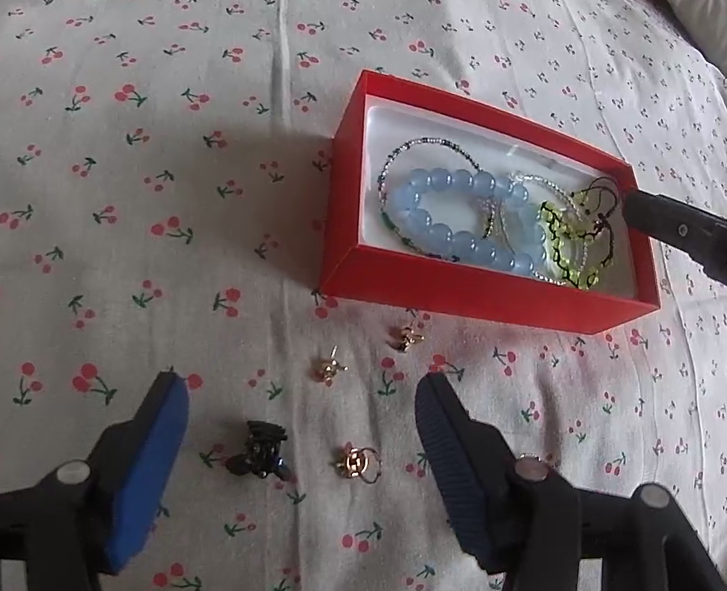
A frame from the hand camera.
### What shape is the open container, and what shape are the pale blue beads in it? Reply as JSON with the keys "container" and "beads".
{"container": "rectangular", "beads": "round"}

### Does the camera see the surface at column 544, row 332 at a greater distance than the surface at column 196, row 183? Yes or no?
Yes.

### Please compute the straight-line distance between the black hair clip @ column 259, row 451 and the surface at column 665, row 230.
19.5 centimeters.

### What depth does the camera see the black hair clip @ column 259, row 451 at?
16.5 centimeters.

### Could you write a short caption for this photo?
A robot gripper reaches over small accessories laid out on a printed cloth beside an open box of bracelets.

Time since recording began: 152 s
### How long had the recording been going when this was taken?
The recording had been going for 152 seconds.

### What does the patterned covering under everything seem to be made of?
It seems to be made of woven fabric, perhaps cotton.

### Along the camera's optical axis, how much farther is the surface at column 447, row 20 than the surface at column 665, row 230?
12.7 centimeters.

